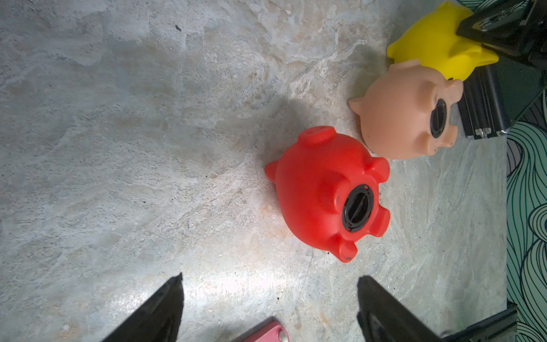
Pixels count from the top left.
What's the length of the vector from the spot at pixel (90, 250) to the red pig located at (313, 190)?
0.204 m.
Find the depth of the red pig located at (313, 190).
0.161 m.
Does the spot at pixel (404, 294) or the spot at pixel (330, 330) sit farther from the camera?
The spot at pixel (404, 294).
Is the spot at pixel (90, 250) or the spot at pixel (228, 76) the nearer one?
The spot at pixel (90, 250).
Of the two, the spot at pixel (457, 119) and the spot at pixel (267, 321), which is closest to the camera?
The spot at pixel (267, 321).
The spot at pixel (55, 112) from the spot at pixel (457, 119), distance?
0.674 m.
